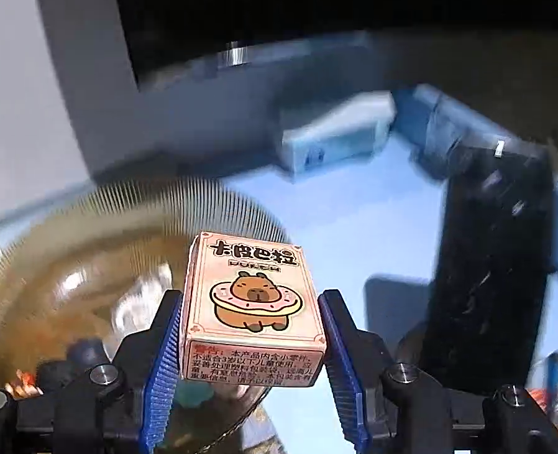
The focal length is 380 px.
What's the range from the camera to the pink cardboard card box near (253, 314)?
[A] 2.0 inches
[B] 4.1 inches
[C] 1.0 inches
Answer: [B] 4.1 inches
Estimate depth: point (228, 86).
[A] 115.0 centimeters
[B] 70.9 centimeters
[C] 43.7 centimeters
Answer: [C] 43.7 centimeters
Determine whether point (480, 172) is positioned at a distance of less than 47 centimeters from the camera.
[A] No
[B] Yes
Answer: [B] Yes
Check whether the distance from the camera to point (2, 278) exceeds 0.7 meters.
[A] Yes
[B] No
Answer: [B] No
